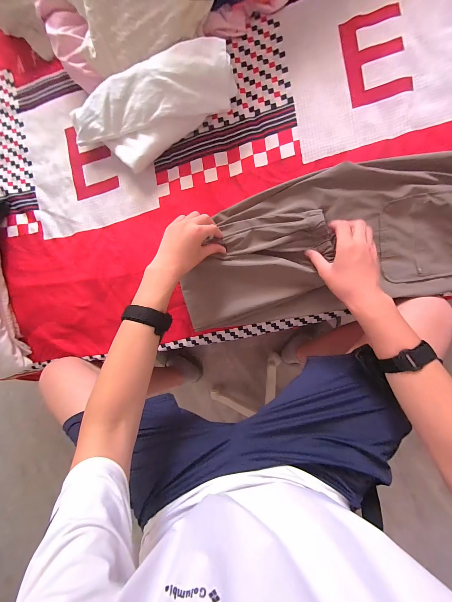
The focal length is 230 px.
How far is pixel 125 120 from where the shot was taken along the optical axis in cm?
44.4

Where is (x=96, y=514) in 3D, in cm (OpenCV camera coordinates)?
(-11.5, 18.9, 20.5)

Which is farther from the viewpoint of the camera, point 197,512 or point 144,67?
point 144,67

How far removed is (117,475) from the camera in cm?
24.1

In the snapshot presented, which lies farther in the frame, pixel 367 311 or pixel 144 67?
pixel 144 67

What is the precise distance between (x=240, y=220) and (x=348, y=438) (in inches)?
16.88

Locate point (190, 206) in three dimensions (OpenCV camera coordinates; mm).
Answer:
(-74, -195, 479)

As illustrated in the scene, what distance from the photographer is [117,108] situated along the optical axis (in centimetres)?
43.5

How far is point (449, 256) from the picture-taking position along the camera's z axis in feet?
1.383

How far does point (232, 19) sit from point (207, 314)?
0.576m

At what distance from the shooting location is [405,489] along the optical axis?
90.8cm

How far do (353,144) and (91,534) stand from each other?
648 mm

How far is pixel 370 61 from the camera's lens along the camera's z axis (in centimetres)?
42.3

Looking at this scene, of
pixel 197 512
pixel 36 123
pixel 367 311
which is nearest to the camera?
pixel 197 512

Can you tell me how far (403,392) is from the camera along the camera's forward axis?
324mm

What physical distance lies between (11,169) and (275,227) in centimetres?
63.1

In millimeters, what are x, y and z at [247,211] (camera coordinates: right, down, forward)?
(44, -178, 461)

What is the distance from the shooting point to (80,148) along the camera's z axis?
50.7 centimetres

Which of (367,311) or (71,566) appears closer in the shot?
(71,566)

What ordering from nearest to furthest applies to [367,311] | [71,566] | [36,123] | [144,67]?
[71,566], [367,311], [144,67], [36,123]

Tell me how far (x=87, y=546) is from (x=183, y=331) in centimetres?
36.6

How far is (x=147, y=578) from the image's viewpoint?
0.197m

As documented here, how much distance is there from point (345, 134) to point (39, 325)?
786 mm
